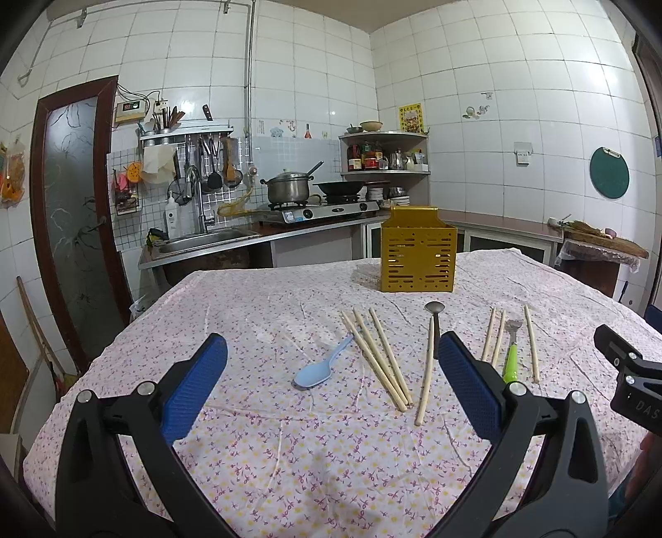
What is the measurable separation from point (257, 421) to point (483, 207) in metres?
2.03

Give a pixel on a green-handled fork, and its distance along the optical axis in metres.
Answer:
(512,358), 0.250 metres

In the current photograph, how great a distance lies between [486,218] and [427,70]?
143.0 centimetres

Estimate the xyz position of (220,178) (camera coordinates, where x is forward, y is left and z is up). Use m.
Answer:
(1.348, 0.648, 0.505)

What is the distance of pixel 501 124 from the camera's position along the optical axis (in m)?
1.36

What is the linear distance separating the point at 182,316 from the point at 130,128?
1.40 m

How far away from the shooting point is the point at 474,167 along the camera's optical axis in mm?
1656

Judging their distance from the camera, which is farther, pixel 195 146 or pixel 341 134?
pixel 341 134

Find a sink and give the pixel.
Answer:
[207,241]

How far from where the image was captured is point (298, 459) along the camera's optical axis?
170 mm

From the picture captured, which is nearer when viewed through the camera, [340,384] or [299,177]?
[340,384]

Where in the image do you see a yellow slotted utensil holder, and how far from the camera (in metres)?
(418, 253), 0.479 metres

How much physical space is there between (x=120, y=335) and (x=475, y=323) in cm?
61.5

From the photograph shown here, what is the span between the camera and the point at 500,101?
1.29 meters

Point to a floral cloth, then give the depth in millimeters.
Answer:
(331, 455), 174 millimeters

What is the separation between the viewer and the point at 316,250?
1.43m

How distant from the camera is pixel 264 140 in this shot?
1.60 m

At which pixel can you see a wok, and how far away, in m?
(341, 188), 1.627 m

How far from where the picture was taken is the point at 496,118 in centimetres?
137.8

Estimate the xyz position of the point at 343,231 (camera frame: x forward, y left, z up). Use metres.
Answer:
(1.529, -0.078, 0.192)

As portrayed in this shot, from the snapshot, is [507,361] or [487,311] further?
[487,311]

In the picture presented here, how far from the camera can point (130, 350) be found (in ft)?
0.96

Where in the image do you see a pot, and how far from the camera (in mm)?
(289,188), 1382 mm
